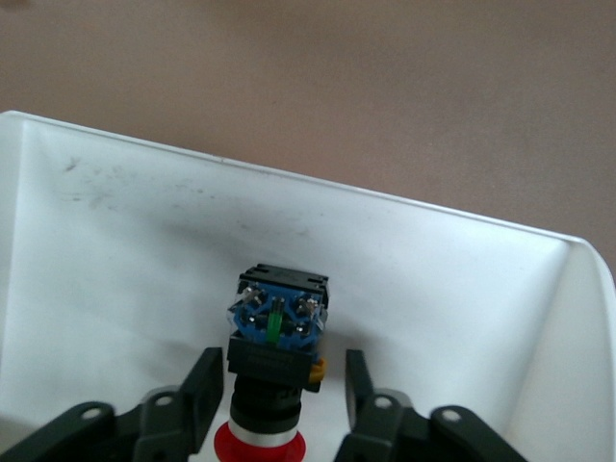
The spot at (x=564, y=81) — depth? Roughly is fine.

The distance from the camera to the spot at (x=564, y=81) comes out to 27 cm.

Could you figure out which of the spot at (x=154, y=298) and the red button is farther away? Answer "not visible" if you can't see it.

Ranking the spot at (x=154, y=298) and the red button by depth, the farther comes out as the spot at (x=154, y=298).

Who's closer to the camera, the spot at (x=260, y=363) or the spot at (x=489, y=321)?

Comparing the spot at (x=260, y=363) with the spot at (x=489, y=321), the nearer to the camera is the spot at (x=260, y=363).

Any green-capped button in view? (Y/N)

N.

